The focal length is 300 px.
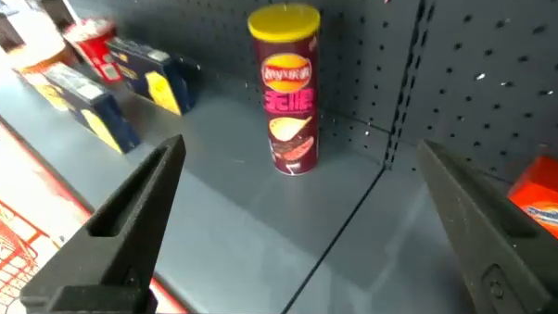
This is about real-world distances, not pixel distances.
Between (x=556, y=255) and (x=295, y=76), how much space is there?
0.910 feet

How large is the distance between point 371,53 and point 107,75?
544mm

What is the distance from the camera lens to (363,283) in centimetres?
34.5

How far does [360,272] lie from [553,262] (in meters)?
0.307

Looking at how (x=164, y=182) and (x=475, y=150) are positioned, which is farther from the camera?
(x=475, y=150)

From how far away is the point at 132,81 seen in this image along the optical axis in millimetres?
581

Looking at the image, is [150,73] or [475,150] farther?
[150,73]

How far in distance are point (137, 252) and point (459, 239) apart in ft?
0.307

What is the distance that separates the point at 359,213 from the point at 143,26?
0.560 metres

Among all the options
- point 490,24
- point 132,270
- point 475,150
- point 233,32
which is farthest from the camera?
point 233,32

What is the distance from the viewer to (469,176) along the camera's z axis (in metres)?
0.095

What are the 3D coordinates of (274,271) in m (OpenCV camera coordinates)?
(-0.005, 0.136, 0.361)

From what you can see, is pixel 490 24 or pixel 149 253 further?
pixel 490 24

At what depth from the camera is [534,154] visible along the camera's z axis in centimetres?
30.7

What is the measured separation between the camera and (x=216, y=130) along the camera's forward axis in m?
0.531

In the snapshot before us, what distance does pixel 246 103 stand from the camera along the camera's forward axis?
0.557 metres

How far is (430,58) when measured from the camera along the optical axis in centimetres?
30.8

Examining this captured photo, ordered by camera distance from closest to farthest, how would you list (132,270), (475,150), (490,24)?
(132,270), (490,24), (475,150)

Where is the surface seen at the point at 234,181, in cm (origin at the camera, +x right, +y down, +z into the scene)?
(-6.7, 3.6, 45.9)

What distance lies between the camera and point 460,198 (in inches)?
3.59

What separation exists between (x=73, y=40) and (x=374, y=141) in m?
0.582

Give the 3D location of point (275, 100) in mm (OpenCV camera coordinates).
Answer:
(-3, -64, 346)

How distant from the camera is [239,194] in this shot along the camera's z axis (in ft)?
1.448
